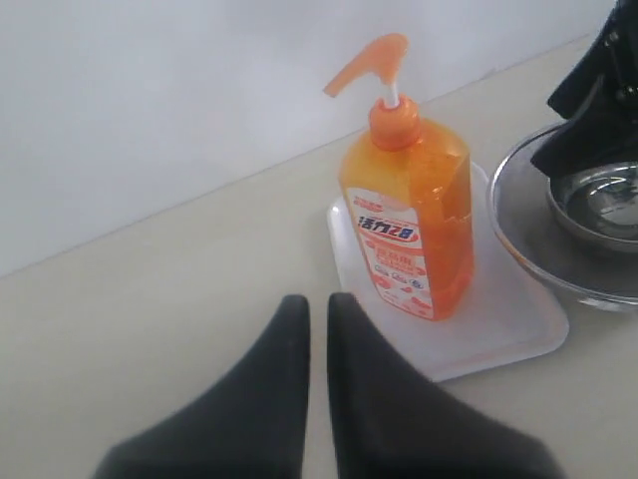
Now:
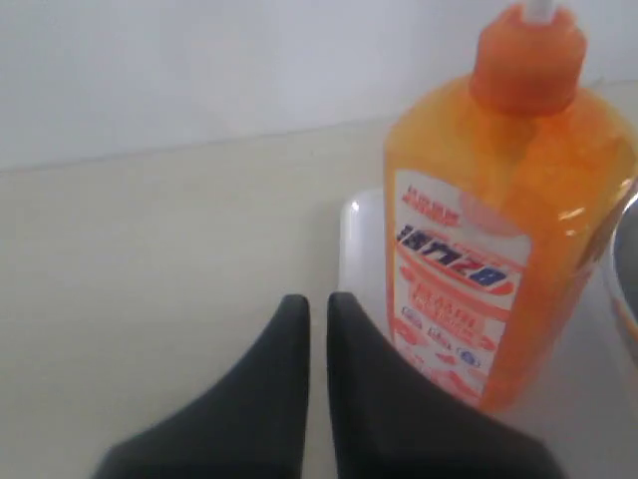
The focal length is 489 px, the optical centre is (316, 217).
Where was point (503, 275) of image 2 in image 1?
[411, 230]
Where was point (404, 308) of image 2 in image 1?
[375, 266]
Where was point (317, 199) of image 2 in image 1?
[308, 211]
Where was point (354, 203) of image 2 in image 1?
[334, 207]
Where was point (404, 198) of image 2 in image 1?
[354, 202]
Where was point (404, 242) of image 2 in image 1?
[362, 226]
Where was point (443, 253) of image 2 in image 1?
[382, 227]
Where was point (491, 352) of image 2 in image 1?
[425, 275]
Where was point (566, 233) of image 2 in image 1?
[430, 201]
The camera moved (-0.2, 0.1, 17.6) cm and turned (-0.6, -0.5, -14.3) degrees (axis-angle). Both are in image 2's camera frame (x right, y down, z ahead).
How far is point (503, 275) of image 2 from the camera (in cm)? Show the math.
Same point in image 1: (411, 230)
Lens distortion: small
Without the rotation = (411, 230) rotated by (0.6, 0.5, 14.3) degrees = (410, 249)
Disparity in x = 410 - 503 = -93 px
Pixels from centre = 410 - 316 = 94 px
Depth = (focal length * move right - pixels from centre * move ahead) / disparity = (489 * (-0.2) - 94 * 17.6) / (-93) = (-97.8 - 1654.4) / (-93) = -1752.2 / (-93) = 18.8 cm
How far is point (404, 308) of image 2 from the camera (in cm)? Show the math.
Same point in image 1: (375, 266)
Lens distortion: small
Without the rotation = (375, 266) rotated by (0.6, 0.5, 14.3) degrees = (366, 275)
Disparity in x = 366 - 404 = -38 px
Pixels from centre = 366 - 316 = 50 px
Depth = (focal length * move right - pixels from centre * move ahead) / disparity = (489 * (-0.2) - 50 * 17.6) / (-38) = (-97.8 - 880) / (-38) = -977.8 / (-38) = 25.7 cm
